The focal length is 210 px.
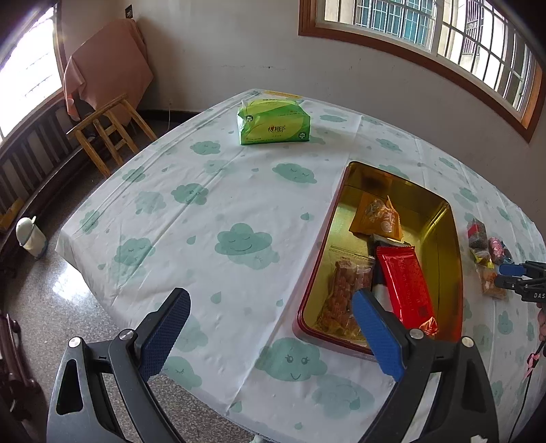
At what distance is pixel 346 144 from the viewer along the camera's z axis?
38.8 centimetres

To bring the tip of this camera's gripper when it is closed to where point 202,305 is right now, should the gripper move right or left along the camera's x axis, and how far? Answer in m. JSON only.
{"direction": "left", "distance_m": 0.072}

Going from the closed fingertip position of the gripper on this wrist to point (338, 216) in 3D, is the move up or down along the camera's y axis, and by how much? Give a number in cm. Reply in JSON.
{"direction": "up", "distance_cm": 5.4}

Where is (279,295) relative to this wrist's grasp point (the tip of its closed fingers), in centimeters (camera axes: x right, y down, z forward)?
(0.9, 3.2, 8.2)

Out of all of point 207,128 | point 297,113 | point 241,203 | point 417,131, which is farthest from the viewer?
point 417,131

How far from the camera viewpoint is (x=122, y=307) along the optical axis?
0.193 m

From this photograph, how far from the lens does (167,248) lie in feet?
0.798

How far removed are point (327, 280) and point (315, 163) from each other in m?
0.210

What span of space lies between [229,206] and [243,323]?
0.158 metres

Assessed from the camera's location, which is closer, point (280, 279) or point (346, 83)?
point (280, 279)

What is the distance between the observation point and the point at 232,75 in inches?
46.95

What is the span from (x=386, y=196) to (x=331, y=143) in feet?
0.543

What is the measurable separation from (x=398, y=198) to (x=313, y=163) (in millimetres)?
154

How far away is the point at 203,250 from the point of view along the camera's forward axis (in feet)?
0.796

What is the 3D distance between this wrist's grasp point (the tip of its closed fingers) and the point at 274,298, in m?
0.088

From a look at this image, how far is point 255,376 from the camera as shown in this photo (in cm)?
16.3

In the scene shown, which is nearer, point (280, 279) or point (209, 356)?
point (209, 356)

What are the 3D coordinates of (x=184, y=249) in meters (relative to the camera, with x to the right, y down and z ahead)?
(-0.107, 0.023, 0.243)

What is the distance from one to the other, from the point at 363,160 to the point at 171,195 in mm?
347

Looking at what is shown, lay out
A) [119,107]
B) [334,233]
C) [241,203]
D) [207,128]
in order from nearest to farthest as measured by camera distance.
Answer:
1. [334,233]
2. [241,203]
3. [207,128]
4. [119,107]

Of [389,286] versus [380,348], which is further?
[389,286]

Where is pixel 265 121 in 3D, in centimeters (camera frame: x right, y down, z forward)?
(-1.2, -20.2, 34.8)

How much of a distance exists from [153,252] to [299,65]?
1.292 metres

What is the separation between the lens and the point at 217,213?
27.7cm

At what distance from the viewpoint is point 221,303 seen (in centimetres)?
20.6

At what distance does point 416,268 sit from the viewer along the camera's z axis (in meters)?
0.196

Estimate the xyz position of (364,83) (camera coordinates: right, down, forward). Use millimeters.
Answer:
(517, -818, 869)
